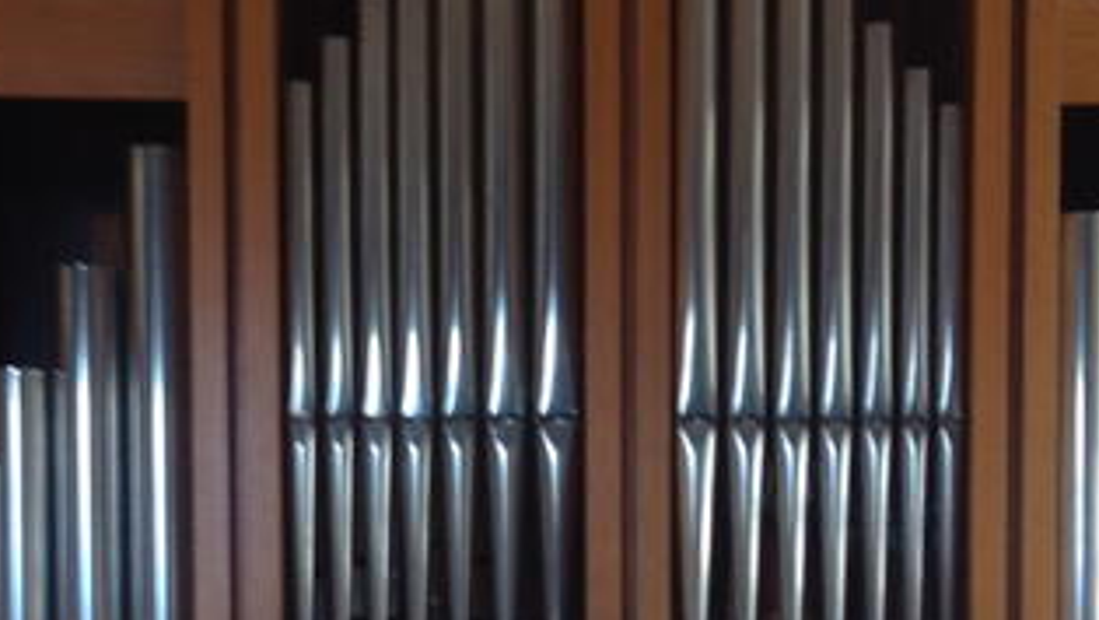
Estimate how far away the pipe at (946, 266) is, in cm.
309.2
